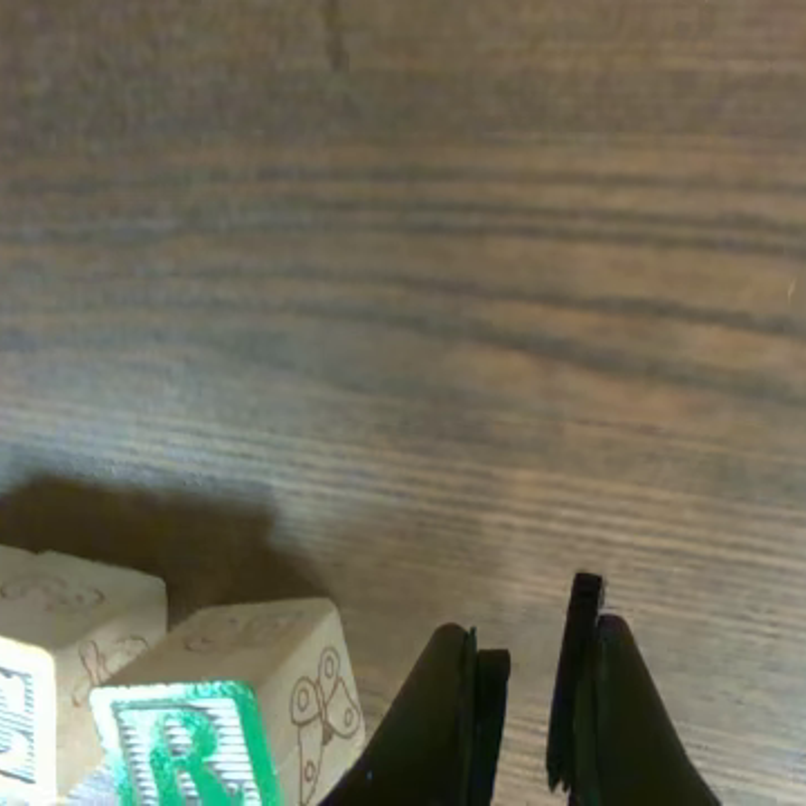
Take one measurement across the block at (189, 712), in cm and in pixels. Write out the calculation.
Physical span ~ 4.4 cm
Opposite edges: (96, 721), (357, 697)
Span in the image = sqrt((357 - 96)**2 + (721 - 697)**2) = 262 px
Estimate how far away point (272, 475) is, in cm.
13.5
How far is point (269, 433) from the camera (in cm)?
13.3
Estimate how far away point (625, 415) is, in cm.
11.9
